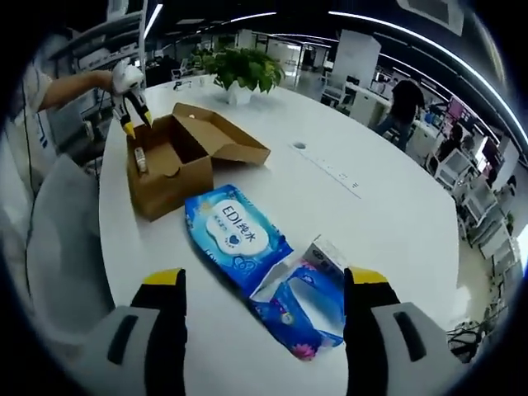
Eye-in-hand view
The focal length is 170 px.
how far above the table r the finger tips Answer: The tips are 13.9 cm up.
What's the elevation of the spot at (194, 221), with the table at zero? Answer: Its height is 3.6 cm.
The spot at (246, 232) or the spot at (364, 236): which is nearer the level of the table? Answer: It's the spot at (364, 236).
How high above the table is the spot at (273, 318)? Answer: Its height is 3.5 cm.
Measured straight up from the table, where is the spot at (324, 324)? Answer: Its height is 6.0 cm.
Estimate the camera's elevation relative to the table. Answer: The camera is at 26.9 cm.
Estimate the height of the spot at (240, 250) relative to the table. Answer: Its height is 4.0 cm.
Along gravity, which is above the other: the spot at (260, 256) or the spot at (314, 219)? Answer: It's the spot at (260, 256).
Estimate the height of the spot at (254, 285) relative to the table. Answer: Its height is 3.7 cm.
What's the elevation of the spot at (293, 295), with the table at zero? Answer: Its height is 5.4 cm.
